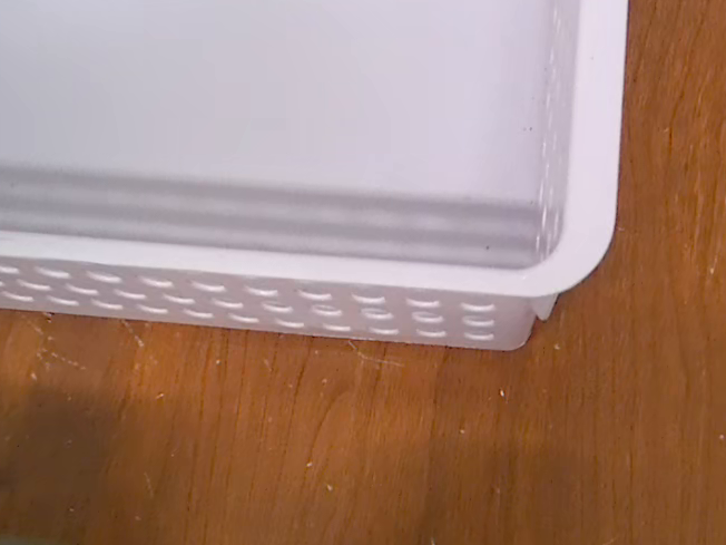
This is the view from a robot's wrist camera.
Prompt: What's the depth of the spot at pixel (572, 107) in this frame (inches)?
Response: 7.1

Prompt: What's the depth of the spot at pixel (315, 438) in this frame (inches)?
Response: 9.6

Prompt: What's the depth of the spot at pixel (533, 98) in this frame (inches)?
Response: 10.6

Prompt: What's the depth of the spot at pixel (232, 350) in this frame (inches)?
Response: 10.2

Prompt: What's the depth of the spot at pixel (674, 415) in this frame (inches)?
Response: 8.9

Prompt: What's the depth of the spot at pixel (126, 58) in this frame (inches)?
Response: 11.8

